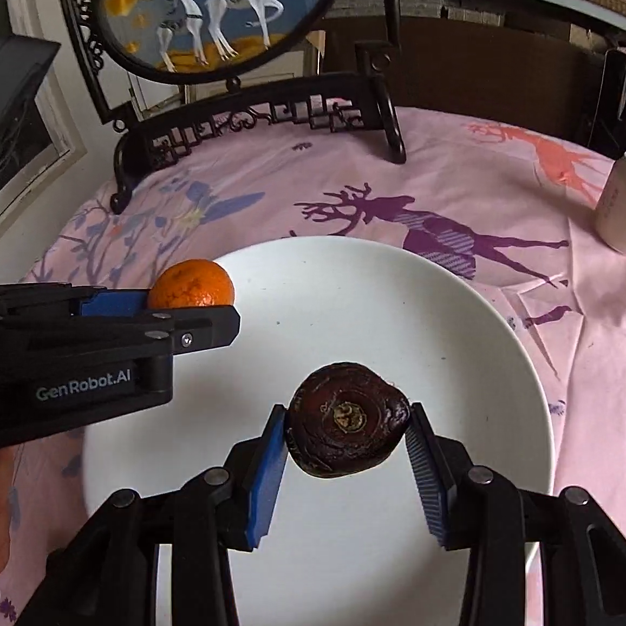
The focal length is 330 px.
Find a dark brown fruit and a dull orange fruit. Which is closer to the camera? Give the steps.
Dark brown fruit: pixel (347, 418), depth ≈ 10.5 cm
Dull orange fruit: pixel (196, 281), depth ≈ 13.7 cm
Comparison: 10.5 < 13.7
Closer to the camera: dark brown fruit
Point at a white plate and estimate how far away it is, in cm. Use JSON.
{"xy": [350, 589], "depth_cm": 12.2}
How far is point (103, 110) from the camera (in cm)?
28.0
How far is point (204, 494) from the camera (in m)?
0.065
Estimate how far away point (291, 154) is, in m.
0.356
